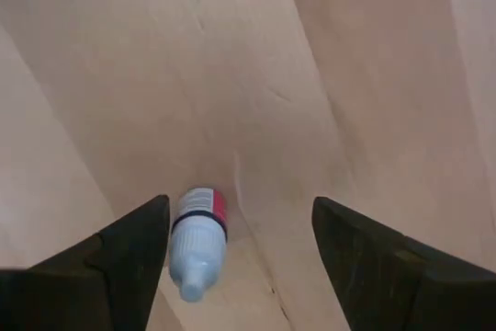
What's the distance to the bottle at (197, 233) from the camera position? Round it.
approx. 8 cm
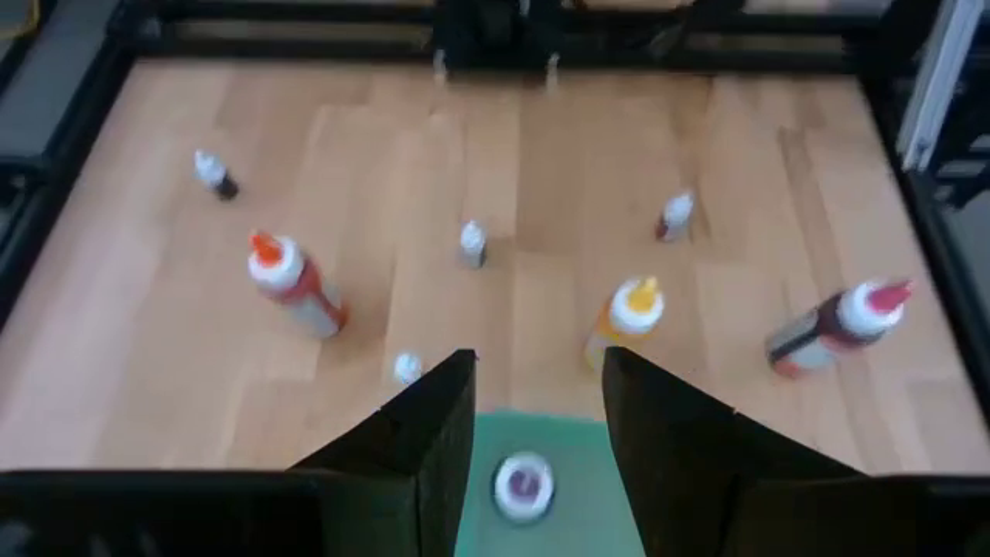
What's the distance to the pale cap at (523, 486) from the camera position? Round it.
approx. 30 cm
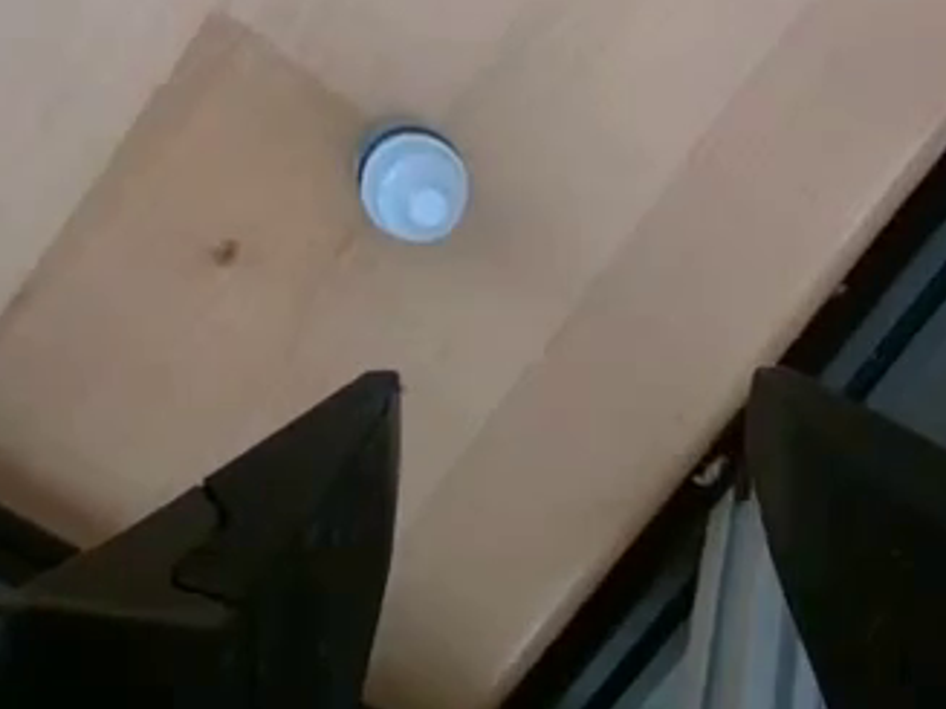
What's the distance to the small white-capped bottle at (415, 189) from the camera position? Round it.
approx. 15 cm
